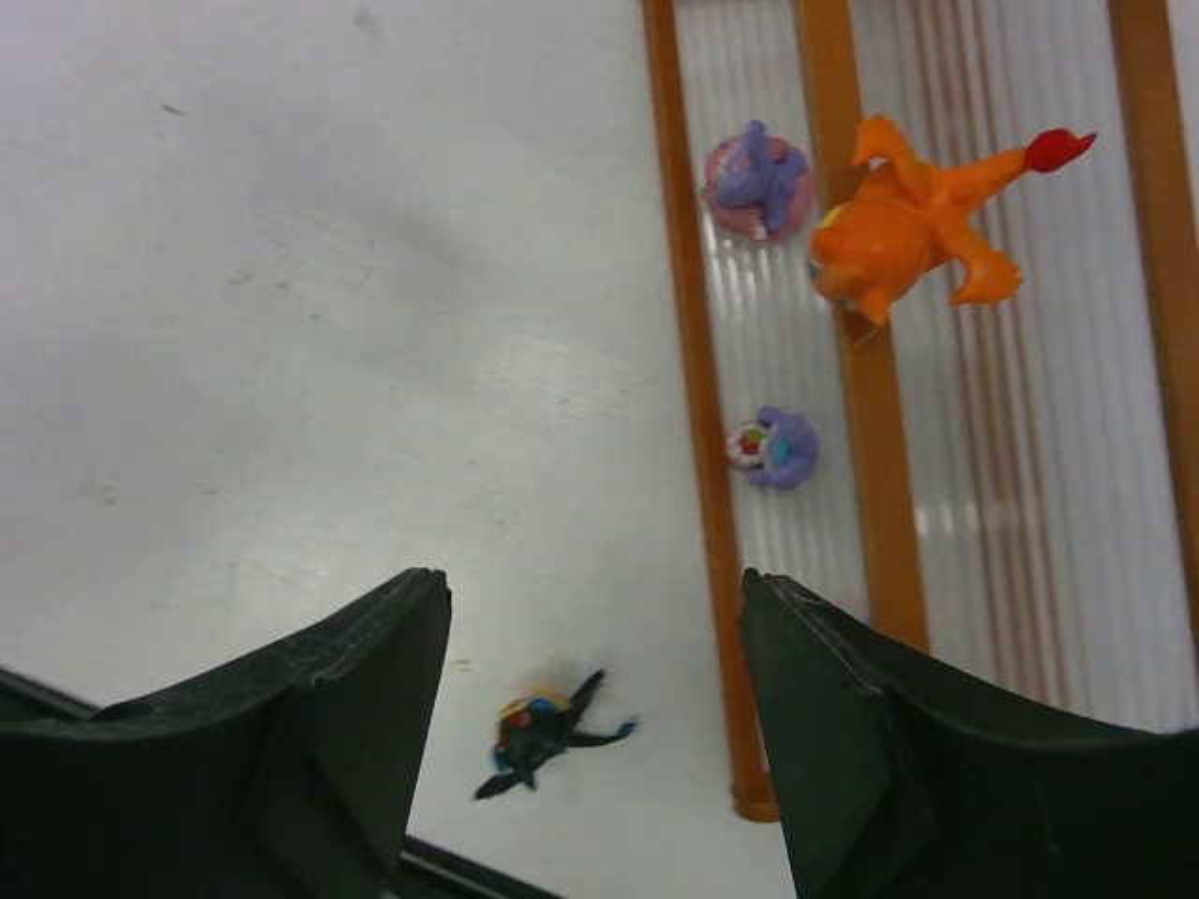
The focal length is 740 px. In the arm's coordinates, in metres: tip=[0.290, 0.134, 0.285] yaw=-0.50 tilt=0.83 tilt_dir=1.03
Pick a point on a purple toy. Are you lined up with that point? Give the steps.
Purple toy: pixel (772, 448)
Spot straight below the gripper: (567, 461)
Error right in the image ~ 0.107 m
Error up in the image ~ 0.009 m
Image right, in the arm's axes = (cos(yaw), sin(yaw)) = (cos(-0.50), sin(-0.50)) = (0.878, -0.479)
Image up, in the arm's axes = (-sin(yaw), cos(yaw)) = (0.479, 0.878)
Move = error right * image right + error up * image up = 0.107 * (0.878, -0.479) + 0.009 * (0.479, 0.878) = (0.098, -0.043) m
Goal = tip + move = (0.290, 0.134) + (0.098, -0.043) = (0.388, 0.091) m
Length of the move = sqrt(0.098**2 + (-0.043)**2) = 0.107 m
Lined up (within 0.02 m)? 0.107 >= 0.02, so no
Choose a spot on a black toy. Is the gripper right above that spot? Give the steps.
Black toy: pixel (538, 725)
Spot straight below the gripper: (567, 461)
Error right in the image ~ -0.017 m
Error up in the image ~ -0.140 m
Image right, in the arm's axes = (cos(yaw), sin(yaw)) = (cos(-0.50), sin(-0.50)) = (0.878, -0.479)
Image up, in the arm's axes = (-sin(yaw), cos(yaw)) = (0.479, 0.878)
Move = error right * image right + error up * image up = -0.017 * (0.878, -0.479) + (-0.140) * (0.479, 0.878) = (-0.082, -0.115) m
Goal = tip + move = (0.290, 0.134) + (-0.082, -0.115) = (0.208, 0.019) m
Length of the move = sqrt((-0.082)**2 + (-0.115)**2) = 0.141 m
Lined up (within 0.02 m)? 0.141 >= 0.02, so no
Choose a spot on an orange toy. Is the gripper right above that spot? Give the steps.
Orange toy: pixel (905, 223)
Spot straight below the gripper: (567, 461)
Error right in the image ~ 0.114 m
Error up in the image ~ 0.092 m
Image right, in the arm's axes = (cos(yaw), sin(yaw)) = (cos(-0.50), sin(-0.50)) = (0.878, -0.479)
Image up, in the arm's axes = (-sin(yaw), cos(yaw)) = (0.479, 0.878)
Move = error right * image right + error up * image up = 0.114 * (0.878, -0.479) + 0.092 * (0.479, 0.878) = (0.144, 0.026) m
Goal = tip + move = (0.290, 0.134) + (0.144, 0.026) = (0.434, 0.160) m
Length of the move = sqrt(0.144**2 + 0.026**2) = 0.146 m
Lined up (within 0.02 m)? 0.146 >= 0.02, so no
